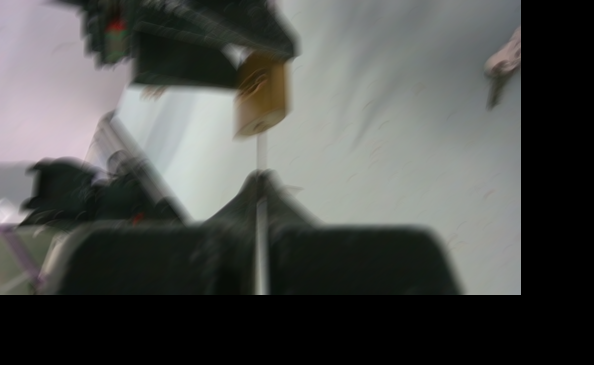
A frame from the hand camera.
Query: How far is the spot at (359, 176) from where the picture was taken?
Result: 21.4 cm.
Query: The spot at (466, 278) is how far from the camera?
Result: 16.0 cm.
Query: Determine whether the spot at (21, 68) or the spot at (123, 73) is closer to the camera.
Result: The spot at (21, 68).
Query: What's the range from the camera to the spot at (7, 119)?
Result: 52.5 cm.
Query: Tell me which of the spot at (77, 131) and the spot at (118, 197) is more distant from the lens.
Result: The spot at (77, 131).
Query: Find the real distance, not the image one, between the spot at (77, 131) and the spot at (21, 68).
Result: 16.2 cm.
